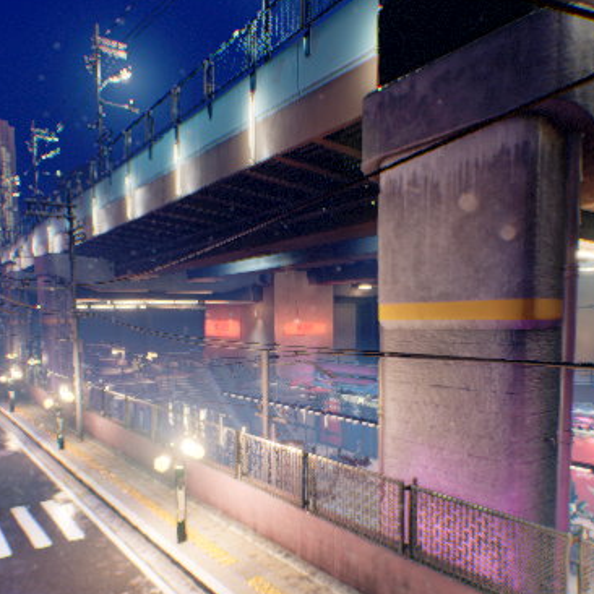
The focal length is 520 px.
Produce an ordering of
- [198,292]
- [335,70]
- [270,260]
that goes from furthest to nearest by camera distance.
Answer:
1. [198,292]
2. [270,260]
3. [335,70]

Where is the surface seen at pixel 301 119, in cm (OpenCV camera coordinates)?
(7, -443, 1403)

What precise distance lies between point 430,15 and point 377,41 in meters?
1.39

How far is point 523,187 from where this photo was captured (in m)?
8.45

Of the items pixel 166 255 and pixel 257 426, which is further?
pixel 257 426

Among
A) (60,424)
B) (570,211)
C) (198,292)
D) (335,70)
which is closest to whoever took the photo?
(570,211)

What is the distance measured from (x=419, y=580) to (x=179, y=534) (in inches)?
215

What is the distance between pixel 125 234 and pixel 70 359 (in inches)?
427

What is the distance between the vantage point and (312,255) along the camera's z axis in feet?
90.3

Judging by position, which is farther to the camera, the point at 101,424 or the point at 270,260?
the point at 270,260

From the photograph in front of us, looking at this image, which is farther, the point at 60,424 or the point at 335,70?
the point at 60,424

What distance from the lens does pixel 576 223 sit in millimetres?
8622

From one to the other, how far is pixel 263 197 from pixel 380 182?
881 centimetres

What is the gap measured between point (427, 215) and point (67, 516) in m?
11.3

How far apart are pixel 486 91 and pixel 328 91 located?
5.14m

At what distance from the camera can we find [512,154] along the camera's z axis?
8569mm

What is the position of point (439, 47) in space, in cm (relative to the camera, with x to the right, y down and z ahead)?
(243, -422, 974)

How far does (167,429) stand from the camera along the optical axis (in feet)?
129

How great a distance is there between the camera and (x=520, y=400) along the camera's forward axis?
8343 mm

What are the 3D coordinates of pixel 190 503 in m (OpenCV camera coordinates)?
(-2.83, 5.50, 13.03)

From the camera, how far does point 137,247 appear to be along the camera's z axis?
30498 millimetres

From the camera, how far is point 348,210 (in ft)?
57.6

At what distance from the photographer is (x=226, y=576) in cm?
912
